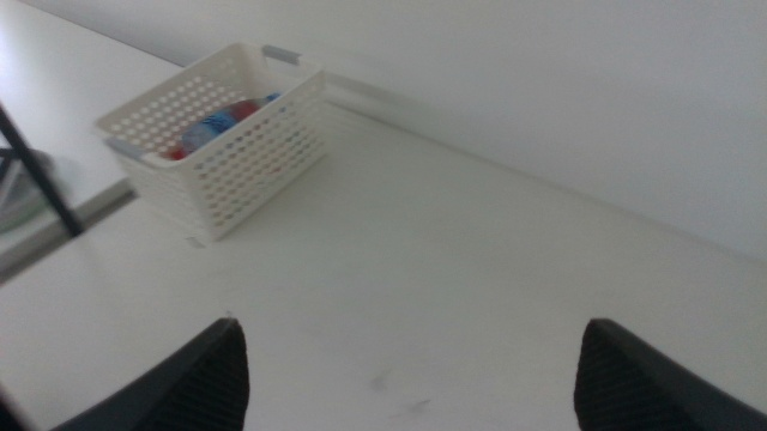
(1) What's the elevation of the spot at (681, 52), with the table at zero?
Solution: Its height is 0.215m.
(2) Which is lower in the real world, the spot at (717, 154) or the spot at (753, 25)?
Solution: The spot at (717, 154) is lower.
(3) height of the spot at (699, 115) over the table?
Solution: Its height is 0.153m.
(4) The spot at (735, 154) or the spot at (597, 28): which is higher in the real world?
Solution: The spot at (597, 28) is higher.
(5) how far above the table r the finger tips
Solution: The tips are 0.398m up.
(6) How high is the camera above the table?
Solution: It's 0.505m up.
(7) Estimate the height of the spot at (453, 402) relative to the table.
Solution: It's 0.000m up.
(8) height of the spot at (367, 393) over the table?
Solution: Its height is 0.000m.
